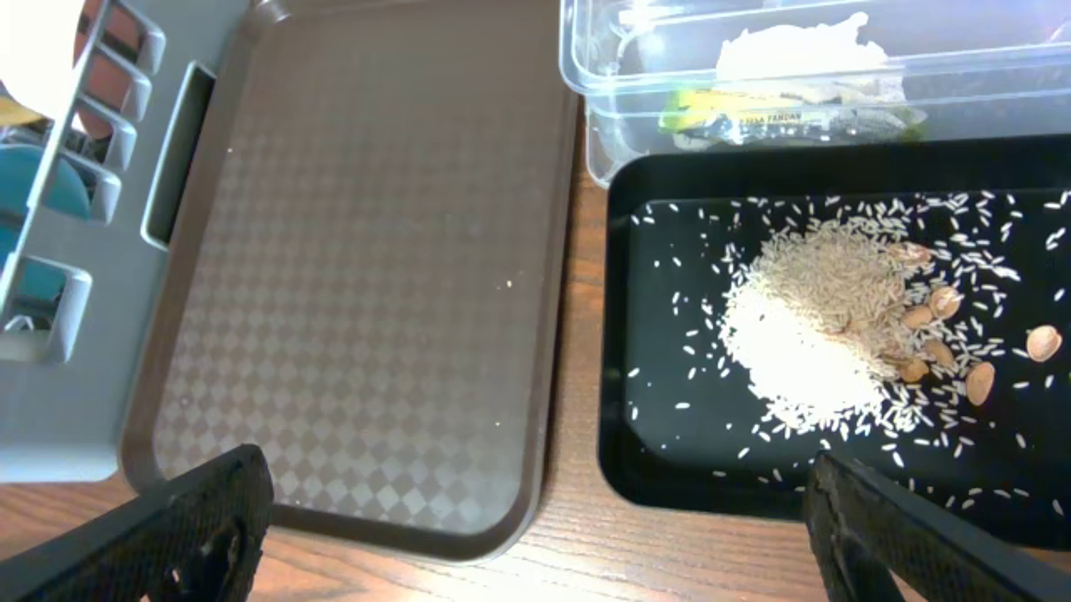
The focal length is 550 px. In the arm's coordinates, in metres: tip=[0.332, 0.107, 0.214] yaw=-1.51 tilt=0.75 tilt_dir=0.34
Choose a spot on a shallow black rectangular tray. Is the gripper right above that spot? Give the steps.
Shallow black rectangular tray: pixel (663, 448)
Spot straight below the gripper: (630, 473)
Error right in the image: about 0.019 m
Error up in the image: about 0.013 m
Image right, in the arm's axes = (cos(yaw), sin(yaw)) = (cos(-1.51), sin(-1.51)) = (0.061, -0.998)
Image up, in the arm's axes = (-sin(yaw), cos(yaw)) = (0.998, 0.061)
Move = error right * image right + error up * image up = 0.019 * (0.061, -0.998) + 0.013 * (0.998, 0.061) = (0.014, -0.018) m
Goal = tip + move = (0.332, 0.107) + (0.014, -0.018) = (0.346, 0.089) m
Distance to move = sqrt(0.014^2 + (-0.018)^2) = 0.023 m
Lined up (within 0.02 m)? 0.023 >= 0.02, so no
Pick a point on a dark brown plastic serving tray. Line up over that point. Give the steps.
Dark brown plastic serving tray: pixel (352, 345)
Spot straight below the gripper: (630, 473)
Error right in the image: about -0.179 m
Error up in the image: about 0.078 m
Image right, in the arm's axes = (cos(yaw), sin(yaw)) = (cos(-1.51), sin(-1.51)) = (0.061, -0.998)
Image up, in the arm's axes = (-sin(yaw), cos(yaw)) = (0.998, 0.061)
Move = error right * image right + error up * image up = -0.179 * (0.061, -0.998) + 0.078 * (0.998, 0.061) = (0.067, 0.183) m
Goal = tip + move = (0.332, 0.107) + (0.067, 0.183) = (0.399, 0.290) m
Distance to move = sqrt(0.067^2 + 0.183^2) = 0.195 m
Lined up already (within 0.02 m)? 0.195 >= 0.02, so no
